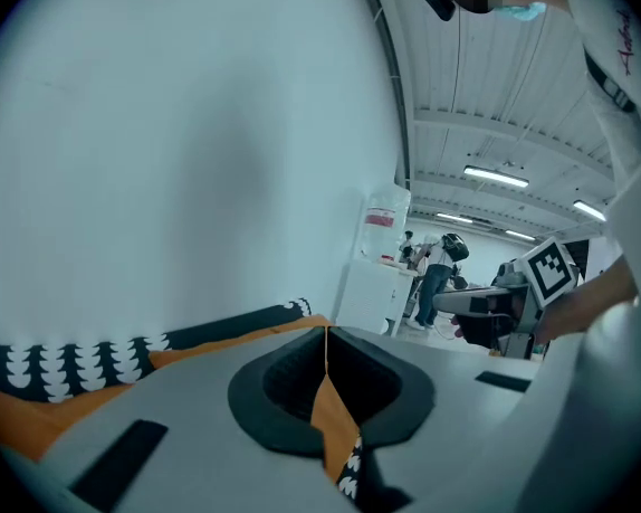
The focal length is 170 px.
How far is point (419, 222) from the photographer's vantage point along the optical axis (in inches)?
206.83

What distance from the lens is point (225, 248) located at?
1.162 ft

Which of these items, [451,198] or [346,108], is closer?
[346,108]

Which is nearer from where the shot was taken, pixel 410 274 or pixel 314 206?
pixel 314 206

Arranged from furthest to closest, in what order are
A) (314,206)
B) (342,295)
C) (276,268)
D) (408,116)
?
1. (408,116)
2. (342,295)
3. (314,206)
4. (276,268)

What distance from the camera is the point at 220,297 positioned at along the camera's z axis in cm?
37.0

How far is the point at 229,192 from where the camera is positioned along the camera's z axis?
32.5 cm

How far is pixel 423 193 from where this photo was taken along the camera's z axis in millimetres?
4216

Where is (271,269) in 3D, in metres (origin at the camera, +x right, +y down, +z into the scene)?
(-0.147, 0.042, 0.506)

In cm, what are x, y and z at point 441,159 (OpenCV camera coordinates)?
(229.4, -180.1, 247.4)

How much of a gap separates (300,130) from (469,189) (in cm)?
412.8

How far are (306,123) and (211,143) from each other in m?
0.333

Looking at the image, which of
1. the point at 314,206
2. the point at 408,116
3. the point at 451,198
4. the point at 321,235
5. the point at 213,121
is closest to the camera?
the point at 213,121

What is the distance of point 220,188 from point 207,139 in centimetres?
10.1

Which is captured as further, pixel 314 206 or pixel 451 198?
pixel 451 198

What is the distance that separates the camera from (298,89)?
37.3cm

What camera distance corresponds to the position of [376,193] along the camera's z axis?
970mm

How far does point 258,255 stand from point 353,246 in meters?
0.777

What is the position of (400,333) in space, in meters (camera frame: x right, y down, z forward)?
(0.980, 0.974, 1.918)

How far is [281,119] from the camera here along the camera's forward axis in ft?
1.212

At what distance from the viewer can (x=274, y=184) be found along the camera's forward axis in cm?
42.6

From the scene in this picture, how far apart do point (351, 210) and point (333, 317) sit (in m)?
0.673

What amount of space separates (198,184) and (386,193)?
37.66 inches
